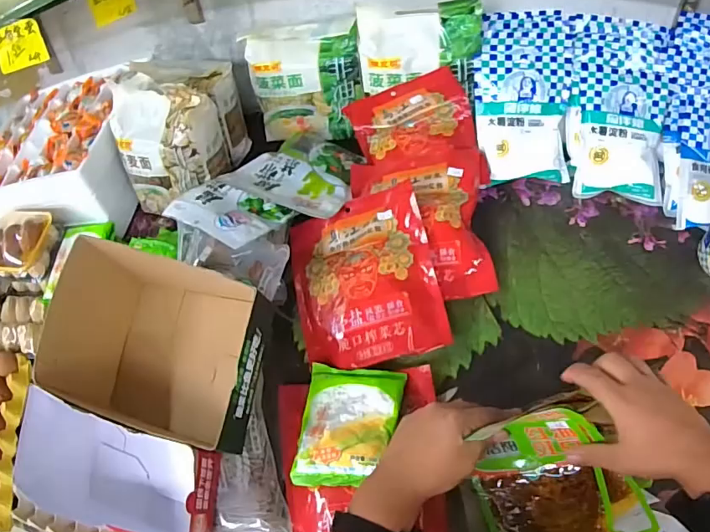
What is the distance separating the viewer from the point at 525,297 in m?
0.662

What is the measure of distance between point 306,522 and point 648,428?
38.0cm

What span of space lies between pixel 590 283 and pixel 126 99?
777 mm

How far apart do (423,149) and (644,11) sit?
1.401ft

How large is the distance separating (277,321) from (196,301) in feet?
0.429

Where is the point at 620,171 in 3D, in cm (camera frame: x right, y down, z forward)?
(40.3, -15.6, 72.0)

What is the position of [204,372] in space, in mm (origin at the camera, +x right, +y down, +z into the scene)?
(-196, 123, 620)

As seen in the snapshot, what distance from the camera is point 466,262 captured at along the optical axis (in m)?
0.684

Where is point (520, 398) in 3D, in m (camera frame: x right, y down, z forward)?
(0.194, 0.159, 0.580)

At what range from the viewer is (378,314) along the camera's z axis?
0.636m

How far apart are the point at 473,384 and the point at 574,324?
0.158 m

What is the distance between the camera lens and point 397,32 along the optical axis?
0.739 meters

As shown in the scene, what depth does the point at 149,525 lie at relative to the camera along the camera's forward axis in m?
0.574

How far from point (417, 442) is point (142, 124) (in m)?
0.631

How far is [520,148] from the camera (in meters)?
0.752

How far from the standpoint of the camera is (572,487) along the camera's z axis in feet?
1.460

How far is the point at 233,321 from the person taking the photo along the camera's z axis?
640 mm

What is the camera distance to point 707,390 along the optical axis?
1.764 ft
